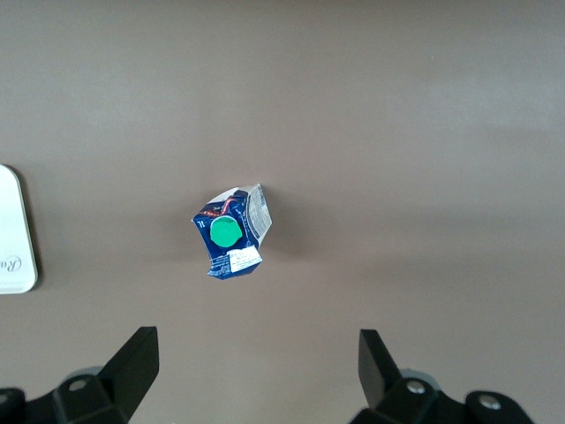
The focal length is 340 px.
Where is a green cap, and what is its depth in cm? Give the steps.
Pixel: (226, 233)
Opposite edges: (213, 220), (235, 242)
Size in the image = √((235 − 213)² + (242 − 220)²) = 31 px
Real size ≈ 3.4 cm
Distance from the camera = focal length × real size / size in the image = 340 × 3.4 / 31 = 37.3 cm
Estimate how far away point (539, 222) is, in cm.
55.8
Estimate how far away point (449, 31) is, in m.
0.50
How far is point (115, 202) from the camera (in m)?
0.56
